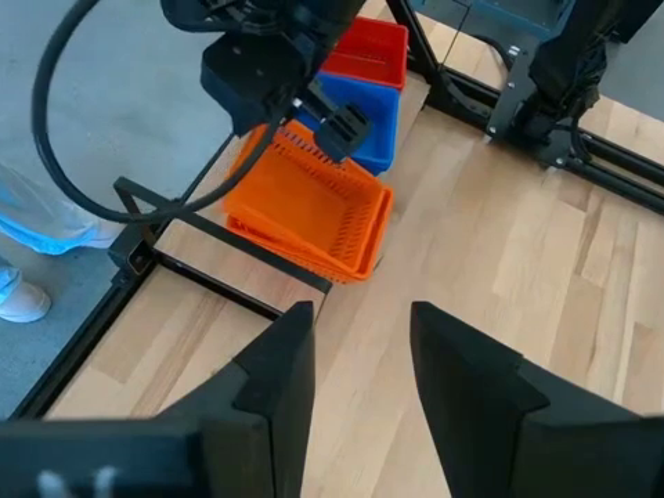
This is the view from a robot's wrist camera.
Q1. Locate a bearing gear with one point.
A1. No bearing gear in view

Q2. Where in the image can you see an orange basket?
A2. (307, 215)

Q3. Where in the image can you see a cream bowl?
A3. Not in this picture

Q4. What distance separates the point at (278, 450) from the camera (centimetres)?
A4. 6.2 cm

